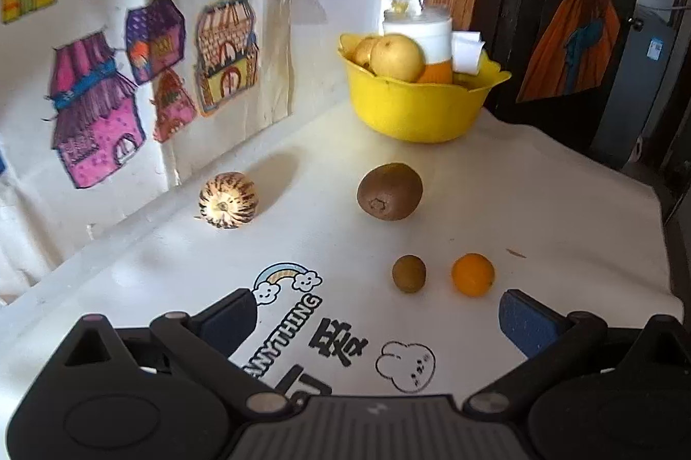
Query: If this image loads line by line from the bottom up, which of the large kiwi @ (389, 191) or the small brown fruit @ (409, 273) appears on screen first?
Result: the small brown fruit
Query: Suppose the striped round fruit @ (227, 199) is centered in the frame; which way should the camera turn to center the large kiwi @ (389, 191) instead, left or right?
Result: right
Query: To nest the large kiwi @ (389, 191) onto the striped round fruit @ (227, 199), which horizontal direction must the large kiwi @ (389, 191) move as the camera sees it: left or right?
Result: left
